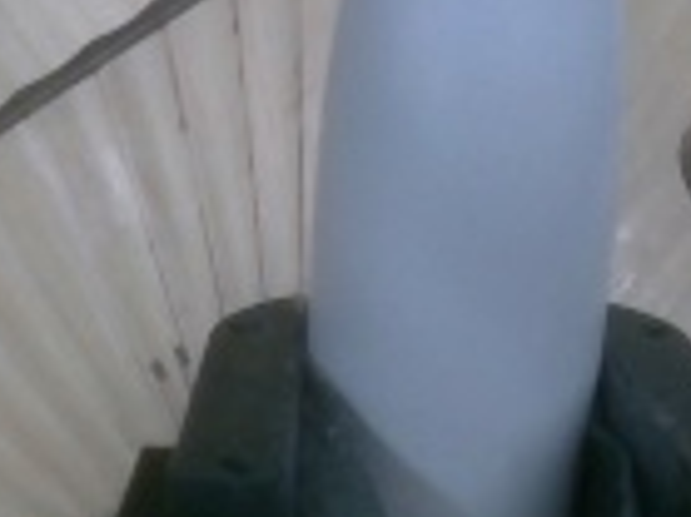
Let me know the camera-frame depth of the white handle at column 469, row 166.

roughly 8.2 centimetres

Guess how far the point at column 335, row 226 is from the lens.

roughly 8.9 centimetres

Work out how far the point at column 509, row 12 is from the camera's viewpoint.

roughly 8.0 centimetres

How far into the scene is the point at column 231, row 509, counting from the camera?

roughly 7.2 centimetres

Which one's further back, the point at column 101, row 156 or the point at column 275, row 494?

the point at column 101, row 156

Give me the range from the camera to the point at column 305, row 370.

roughly 9.3 centimetres

